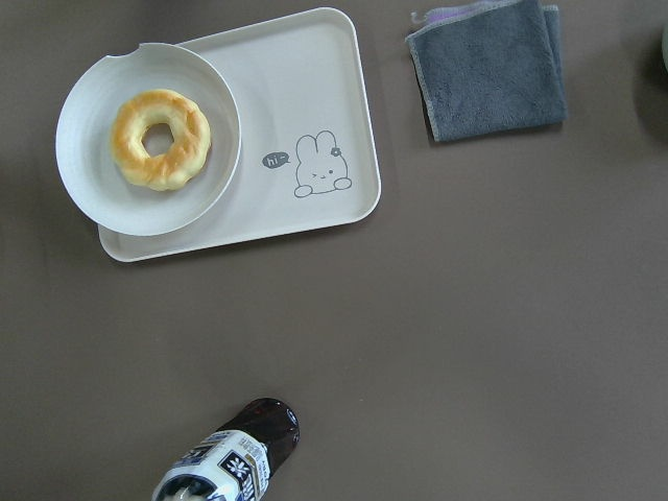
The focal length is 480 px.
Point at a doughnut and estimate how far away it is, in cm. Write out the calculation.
Location: (134, 157)
Edges: (145, 187), (174, 91)
Size in the image = sqrt((174 - 145)**2 + (187 - 91)**2) = 100 px
Actual size ~ 10.1 cm
Depth = focal length * actual size / size in the image = 480 * 10.1 / 100 = 48.5 cm
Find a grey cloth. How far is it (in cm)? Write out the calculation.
Location: (490, 68)
Edges: (416, 79), (560, 56)
Size in the image = sqrt((560 - 416)**2 + (79 - 56)**2) = 146 px
Actual size ~ 13.3 cm
Depth = focal length * actual size / size in the image = 480 * 13.3 / 146 = 43.7 cm
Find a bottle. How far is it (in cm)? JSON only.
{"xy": [224, 459], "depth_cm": 34.2}
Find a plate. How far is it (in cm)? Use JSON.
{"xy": [89, 157], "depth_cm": 51.8}
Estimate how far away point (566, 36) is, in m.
0.454
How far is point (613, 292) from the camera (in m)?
0.436
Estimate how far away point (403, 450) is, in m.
0.462
